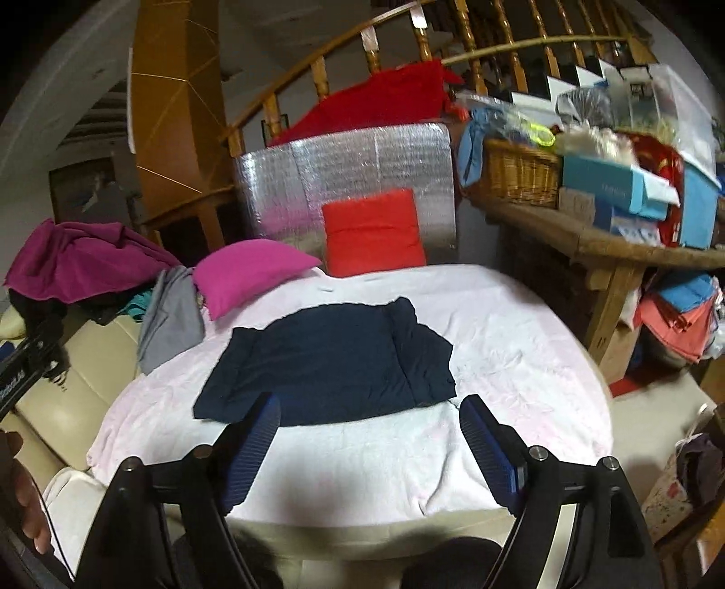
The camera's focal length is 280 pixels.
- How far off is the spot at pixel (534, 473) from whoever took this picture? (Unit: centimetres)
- That's 6.5 cm.
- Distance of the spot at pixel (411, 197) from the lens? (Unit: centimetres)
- The camera is 113.3 cm from the spot at pixel (411, 197).
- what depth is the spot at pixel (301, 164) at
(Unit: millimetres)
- The camera is 1085 mm from the spot at pixel (301, 164).
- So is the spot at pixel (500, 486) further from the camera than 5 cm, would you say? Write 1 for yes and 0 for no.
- 1
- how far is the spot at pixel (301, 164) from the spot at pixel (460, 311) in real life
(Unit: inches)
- I'd say 36.5 in.
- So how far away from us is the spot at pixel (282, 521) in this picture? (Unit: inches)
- The depth is 12.6 in.
